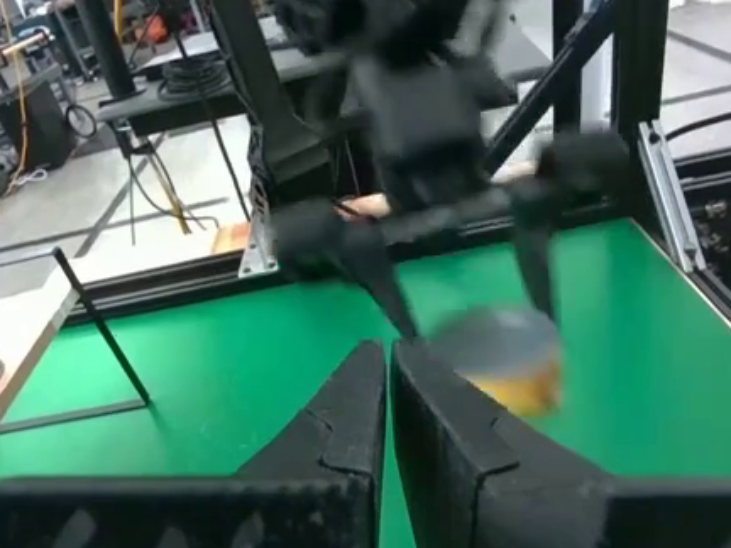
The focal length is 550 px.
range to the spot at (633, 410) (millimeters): 404
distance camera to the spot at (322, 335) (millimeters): 541
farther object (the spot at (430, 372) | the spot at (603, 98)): spot at (603, 98)
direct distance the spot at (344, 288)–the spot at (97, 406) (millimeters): 274
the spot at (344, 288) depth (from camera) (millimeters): 596
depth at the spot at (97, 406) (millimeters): 518
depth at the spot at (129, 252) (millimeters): 756
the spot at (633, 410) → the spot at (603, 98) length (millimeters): 334
